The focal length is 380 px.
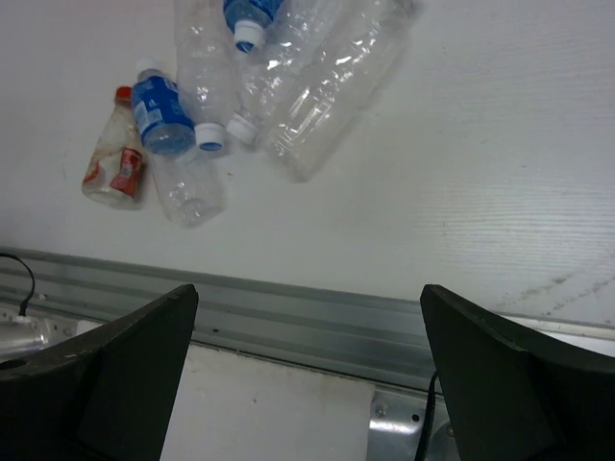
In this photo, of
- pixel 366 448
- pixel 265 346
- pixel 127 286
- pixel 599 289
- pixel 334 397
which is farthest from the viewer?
pixel 127 286

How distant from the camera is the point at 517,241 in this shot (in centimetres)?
31.3

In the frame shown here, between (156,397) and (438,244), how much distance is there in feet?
0.915

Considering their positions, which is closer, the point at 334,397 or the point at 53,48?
the point at 334,397

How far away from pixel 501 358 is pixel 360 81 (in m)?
0.347

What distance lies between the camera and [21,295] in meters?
0.569

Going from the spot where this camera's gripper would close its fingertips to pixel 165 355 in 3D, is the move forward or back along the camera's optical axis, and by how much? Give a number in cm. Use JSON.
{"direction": "back", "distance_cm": 2.9}

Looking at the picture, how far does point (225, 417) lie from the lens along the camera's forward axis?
40.1 centimetres

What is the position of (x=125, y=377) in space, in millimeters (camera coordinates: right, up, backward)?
(-47, -36, -94)

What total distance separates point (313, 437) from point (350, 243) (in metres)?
0.191

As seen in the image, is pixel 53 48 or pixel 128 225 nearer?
pixel 128 225

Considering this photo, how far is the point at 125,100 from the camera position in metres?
0.464

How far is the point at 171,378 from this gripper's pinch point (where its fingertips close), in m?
0.057

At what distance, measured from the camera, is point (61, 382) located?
71 millimetres

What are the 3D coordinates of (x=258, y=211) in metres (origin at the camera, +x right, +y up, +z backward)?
(-0.059, 0.023, -0.415)

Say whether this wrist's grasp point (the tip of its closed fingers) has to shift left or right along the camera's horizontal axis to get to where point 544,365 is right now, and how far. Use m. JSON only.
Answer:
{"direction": "right", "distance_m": 0.045}

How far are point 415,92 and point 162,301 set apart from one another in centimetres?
31.7

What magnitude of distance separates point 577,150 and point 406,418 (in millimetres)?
262

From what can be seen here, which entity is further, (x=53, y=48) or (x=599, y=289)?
(x=53, y=48)

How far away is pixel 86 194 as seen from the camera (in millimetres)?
446

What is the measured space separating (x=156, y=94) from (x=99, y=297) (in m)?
0.285

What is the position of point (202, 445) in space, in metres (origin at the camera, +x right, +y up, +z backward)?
(-0.120, -0.232, -0.409)

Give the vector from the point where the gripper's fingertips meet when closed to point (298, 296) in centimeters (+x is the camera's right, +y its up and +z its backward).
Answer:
(-1.2, -4.2, -24.1)

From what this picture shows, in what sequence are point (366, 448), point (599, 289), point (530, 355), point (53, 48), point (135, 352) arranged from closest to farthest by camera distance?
point (530, 355) < point (135, 352) < point (599, 289) < point (366, 448) < point (53, 48)

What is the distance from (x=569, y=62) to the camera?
0.310m

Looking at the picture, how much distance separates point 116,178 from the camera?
441 mm

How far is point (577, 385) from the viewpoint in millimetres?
61
